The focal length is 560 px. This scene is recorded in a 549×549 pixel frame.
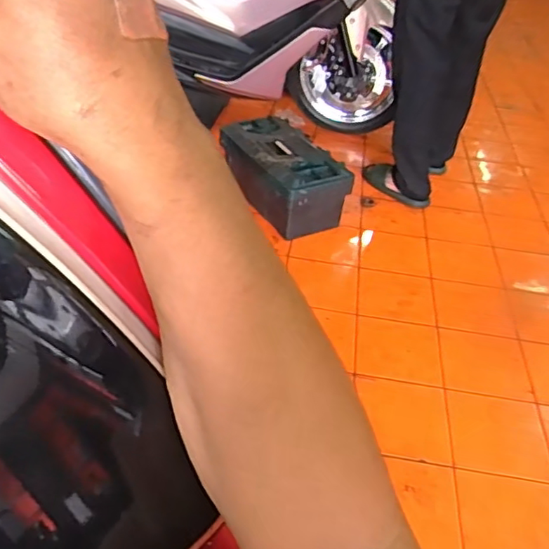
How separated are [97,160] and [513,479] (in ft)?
3.702

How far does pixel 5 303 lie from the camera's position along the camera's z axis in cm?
21.9

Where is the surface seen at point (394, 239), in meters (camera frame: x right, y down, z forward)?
(0.392, -0.113, 1.833)

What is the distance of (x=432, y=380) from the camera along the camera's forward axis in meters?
1.285

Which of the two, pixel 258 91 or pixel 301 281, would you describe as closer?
pixel 301 281

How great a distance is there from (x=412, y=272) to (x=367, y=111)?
904mm

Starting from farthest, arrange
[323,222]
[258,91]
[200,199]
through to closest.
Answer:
[258,91], [323,222], [200,199]

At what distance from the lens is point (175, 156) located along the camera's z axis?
0.716 ft

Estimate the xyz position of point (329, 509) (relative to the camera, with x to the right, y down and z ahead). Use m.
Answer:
(0.024, 0.103, 0.247)

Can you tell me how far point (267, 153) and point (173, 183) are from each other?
60.96 inches

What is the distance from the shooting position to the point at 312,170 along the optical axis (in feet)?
5.486

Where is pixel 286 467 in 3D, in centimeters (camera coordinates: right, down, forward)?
(0.5, 8.3, 24.2)

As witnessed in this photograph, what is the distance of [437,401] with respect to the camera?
1235 mm

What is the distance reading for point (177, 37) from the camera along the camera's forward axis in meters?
2.077

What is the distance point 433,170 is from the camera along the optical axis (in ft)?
7.374

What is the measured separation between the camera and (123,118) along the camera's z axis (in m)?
0.208

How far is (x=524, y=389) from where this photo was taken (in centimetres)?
133.5

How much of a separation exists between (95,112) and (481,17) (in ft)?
5.917

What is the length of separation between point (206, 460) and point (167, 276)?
0.302 ft

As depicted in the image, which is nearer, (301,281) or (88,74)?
(88,74)

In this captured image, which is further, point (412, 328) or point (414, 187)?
point (414, 187)

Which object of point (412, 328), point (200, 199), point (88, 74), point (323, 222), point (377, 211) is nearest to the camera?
point (88, 74)

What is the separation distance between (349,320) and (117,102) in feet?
4.183
